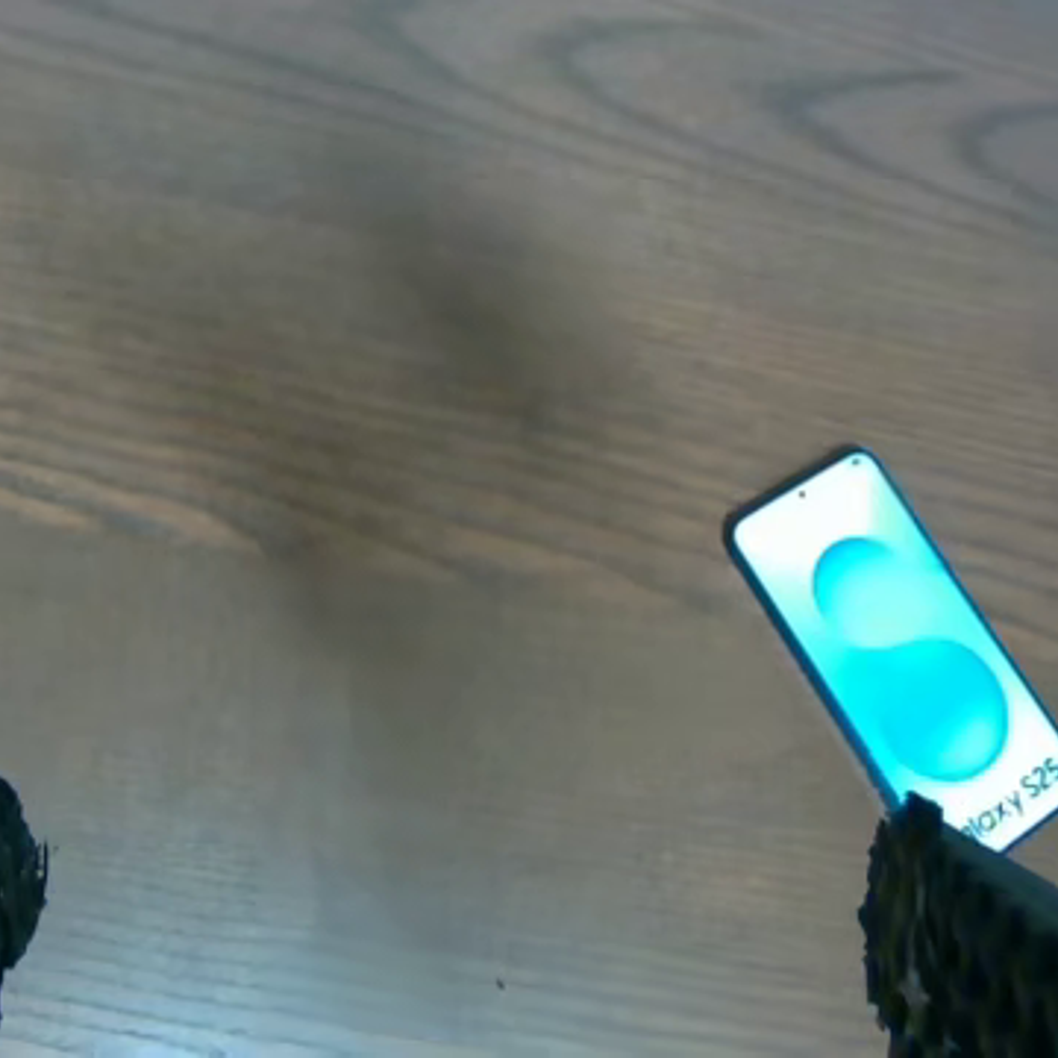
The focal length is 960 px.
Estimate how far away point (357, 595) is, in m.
0.358
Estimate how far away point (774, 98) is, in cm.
44.4
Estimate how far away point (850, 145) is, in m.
0.443
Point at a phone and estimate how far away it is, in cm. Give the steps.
Position in the image: (956, 739)
Edges: (785, 484), (1020, 837)
Span in the image = √((1020 - 785)² + (837 - 484)²) = 424 px
True span ≈ 15.9 cm
Distance from the camera = focal length × true span / span in the image = 960 × 15.9 / 424 = 36.0 cm
